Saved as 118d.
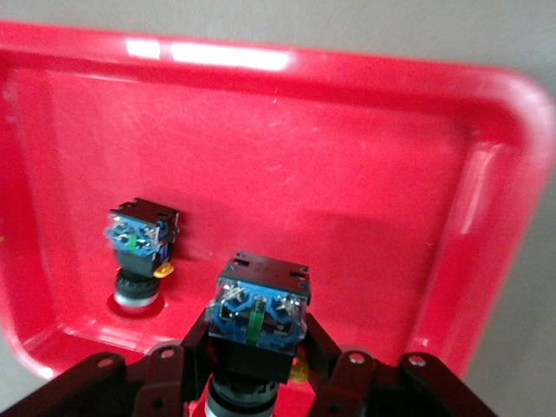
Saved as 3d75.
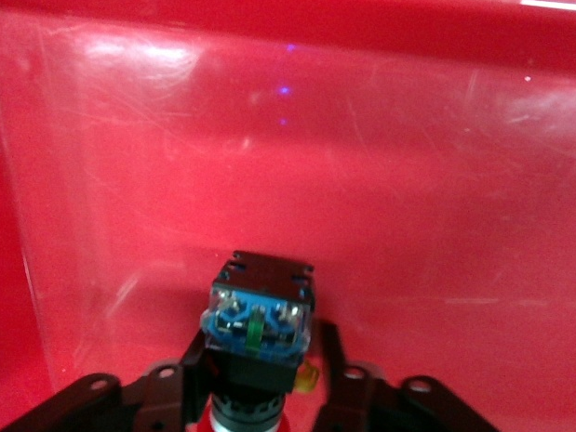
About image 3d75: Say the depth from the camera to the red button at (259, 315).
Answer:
Approx. 12.1 cm.
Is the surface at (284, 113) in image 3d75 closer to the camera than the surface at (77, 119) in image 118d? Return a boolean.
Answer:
True
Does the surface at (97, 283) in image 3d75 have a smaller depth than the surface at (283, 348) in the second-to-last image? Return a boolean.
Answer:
False
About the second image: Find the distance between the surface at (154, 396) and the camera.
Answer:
Approx. 9.8 cm.
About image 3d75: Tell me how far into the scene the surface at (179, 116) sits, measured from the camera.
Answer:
Approx. 12.3 cm.
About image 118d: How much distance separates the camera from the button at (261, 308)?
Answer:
Approx. 12.2 cm.
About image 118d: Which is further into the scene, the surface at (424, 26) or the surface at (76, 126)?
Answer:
The surface at (76, 126).
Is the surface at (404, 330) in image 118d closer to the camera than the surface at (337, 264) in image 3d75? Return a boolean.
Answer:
False
